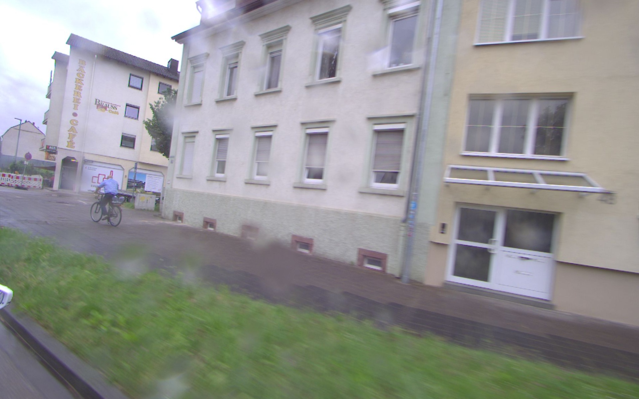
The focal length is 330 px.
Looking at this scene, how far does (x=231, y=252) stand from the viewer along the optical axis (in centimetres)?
914

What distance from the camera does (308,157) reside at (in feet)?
37.2

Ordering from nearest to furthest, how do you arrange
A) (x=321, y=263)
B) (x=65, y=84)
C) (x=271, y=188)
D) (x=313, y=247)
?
(x=321, y=263) < (x=313, y=247) < (x=271, y=188) < (x=65, y=84)

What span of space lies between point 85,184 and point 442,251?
3283 centimetres

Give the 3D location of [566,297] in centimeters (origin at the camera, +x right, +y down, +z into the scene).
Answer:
(542, 188, 723)

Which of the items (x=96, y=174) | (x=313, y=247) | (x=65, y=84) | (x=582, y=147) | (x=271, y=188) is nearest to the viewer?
(x=582, y=147)

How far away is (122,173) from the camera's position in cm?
3156

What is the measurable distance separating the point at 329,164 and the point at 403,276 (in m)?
4.07

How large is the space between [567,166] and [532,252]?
6.54ft

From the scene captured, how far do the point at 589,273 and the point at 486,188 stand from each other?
107 inches

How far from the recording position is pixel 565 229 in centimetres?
723

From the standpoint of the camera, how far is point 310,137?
11285mm

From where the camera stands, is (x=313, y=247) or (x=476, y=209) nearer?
(x=476, y=209)

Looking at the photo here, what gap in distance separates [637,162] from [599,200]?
3.24 feet

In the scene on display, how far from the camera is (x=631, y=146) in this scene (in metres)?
6.87

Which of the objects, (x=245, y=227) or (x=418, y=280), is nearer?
(x=418, y=280)

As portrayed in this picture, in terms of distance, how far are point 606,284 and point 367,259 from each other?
5395 mm

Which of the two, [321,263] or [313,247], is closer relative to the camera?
[321,263]

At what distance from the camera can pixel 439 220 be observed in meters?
8.25

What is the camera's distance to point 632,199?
682 cm

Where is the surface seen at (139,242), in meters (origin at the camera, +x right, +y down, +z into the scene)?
(-4.91, 0.89, 8.87)

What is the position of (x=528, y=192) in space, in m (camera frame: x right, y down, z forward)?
(4.76, -0.36, 7.52)

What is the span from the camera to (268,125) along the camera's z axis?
12346 millimetres
